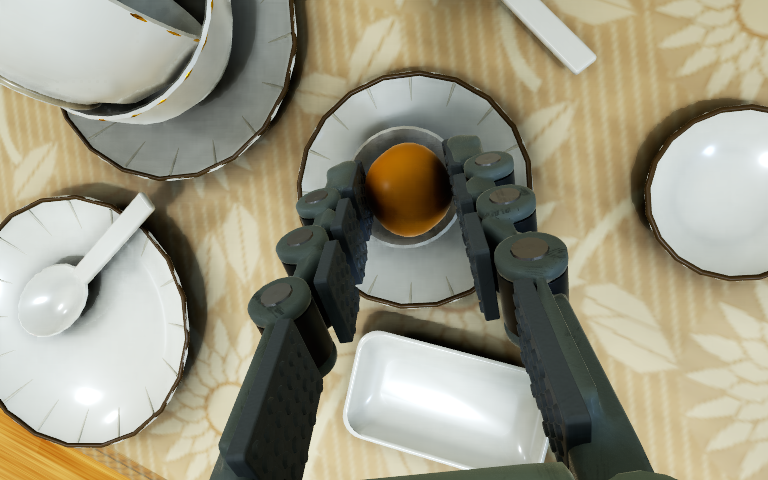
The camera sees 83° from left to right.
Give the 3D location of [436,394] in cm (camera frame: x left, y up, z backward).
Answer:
(-2.9, -8.4, -23.6)

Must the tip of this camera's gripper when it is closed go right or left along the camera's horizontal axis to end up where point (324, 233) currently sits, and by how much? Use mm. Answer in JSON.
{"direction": "left", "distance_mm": 25}

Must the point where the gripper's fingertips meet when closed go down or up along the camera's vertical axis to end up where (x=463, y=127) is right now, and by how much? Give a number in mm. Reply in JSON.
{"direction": "up", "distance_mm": 44}

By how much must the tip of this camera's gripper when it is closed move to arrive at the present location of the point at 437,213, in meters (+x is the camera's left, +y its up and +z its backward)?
(-0.011, -0.004, -0.002)

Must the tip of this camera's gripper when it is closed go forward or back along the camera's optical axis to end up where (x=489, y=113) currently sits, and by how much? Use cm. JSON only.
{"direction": "forward", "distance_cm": 6.4}

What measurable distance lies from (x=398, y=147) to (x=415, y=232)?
0.03 metres

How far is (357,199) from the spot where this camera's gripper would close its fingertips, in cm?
1.7

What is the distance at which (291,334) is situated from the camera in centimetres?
9.2

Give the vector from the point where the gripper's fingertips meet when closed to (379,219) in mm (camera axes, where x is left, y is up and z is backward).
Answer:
(10, -6, -7)

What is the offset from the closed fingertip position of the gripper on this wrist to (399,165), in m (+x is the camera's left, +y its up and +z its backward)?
(0.003, 0.011, 0.003)

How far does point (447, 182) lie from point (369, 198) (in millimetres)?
28

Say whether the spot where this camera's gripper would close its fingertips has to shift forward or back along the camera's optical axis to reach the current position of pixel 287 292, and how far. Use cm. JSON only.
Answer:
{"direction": "back", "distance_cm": 4.9}

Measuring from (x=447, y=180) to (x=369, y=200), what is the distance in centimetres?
2.8

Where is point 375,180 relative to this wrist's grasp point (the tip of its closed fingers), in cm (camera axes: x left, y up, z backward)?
(1.1, 0.7, 0.0)

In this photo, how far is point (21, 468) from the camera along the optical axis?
3.876 feet

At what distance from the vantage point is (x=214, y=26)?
193mm

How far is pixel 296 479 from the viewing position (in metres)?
0.08

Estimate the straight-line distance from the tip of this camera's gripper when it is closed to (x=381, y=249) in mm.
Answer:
91

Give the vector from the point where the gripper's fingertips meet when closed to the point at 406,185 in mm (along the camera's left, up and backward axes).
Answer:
(1, 5, 4)

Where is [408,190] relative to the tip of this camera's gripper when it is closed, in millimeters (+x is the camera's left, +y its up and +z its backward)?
(0, 3, 4)
